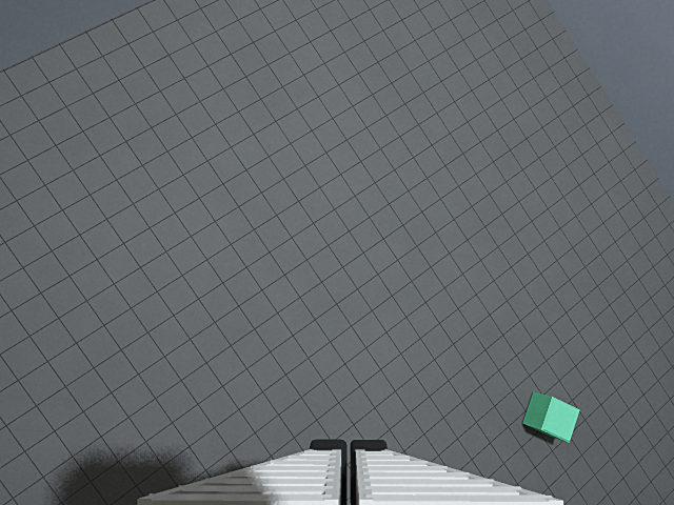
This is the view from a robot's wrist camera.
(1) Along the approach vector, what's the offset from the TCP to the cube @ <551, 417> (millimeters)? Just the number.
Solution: 230
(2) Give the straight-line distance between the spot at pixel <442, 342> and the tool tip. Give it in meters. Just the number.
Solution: 0.252
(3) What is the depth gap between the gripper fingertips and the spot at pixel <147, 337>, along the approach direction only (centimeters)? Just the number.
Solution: 18.7
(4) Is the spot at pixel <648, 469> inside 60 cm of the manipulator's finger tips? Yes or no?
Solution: Yes.
